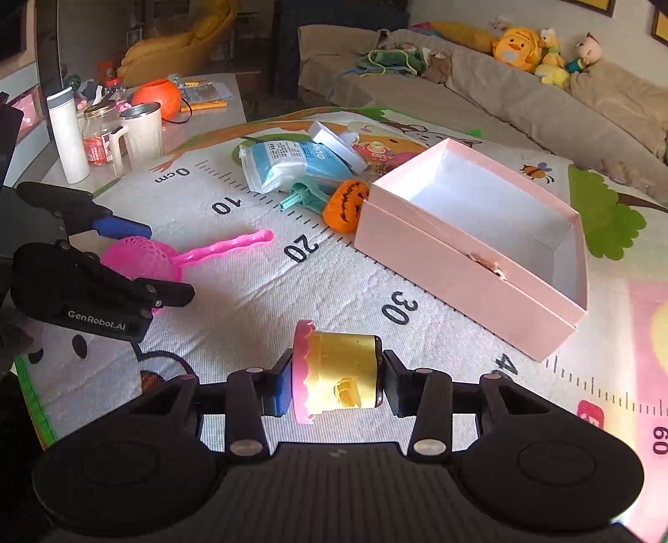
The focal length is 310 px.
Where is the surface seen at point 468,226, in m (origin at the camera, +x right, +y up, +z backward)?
(0.154, 0.065, -0.343)

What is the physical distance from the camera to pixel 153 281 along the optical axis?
0.178 metres

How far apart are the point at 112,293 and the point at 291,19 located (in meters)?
2.389

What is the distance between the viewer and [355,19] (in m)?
1.702

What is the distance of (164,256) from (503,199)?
0.382 m

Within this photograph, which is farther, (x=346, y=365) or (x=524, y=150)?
(x=524, y=150)

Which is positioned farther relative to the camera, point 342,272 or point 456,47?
point 456,47

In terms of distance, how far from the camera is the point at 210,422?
0.538ft

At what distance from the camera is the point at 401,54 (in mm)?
1291

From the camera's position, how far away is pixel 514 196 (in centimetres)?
33.9

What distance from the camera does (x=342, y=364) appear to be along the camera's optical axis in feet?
0.375

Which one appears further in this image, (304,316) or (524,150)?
(524,150)

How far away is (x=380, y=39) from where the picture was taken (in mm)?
1719

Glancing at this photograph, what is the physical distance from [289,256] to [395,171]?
4.69 inches

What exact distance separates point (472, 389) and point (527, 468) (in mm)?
42

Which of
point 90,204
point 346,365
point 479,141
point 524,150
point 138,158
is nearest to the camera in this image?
point 346,365

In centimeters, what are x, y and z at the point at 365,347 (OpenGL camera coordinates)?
(1.1, -2.6, -11.9)

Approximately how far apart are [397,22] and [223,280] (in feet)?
8.581

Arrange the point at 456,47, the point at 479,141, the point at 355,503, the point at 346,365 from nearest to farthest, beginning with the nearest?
the point at 355,503 → the point at 346,365 → the point at 479,141 → the point at 456,47

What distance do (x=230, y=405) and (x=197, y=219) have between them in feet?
0.846

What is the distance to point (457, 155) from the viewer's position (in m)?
0.361

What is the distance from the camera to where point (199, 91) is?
3.129 feet

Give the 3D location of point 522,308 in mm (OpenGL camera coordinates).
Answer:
(140, -21, -207)
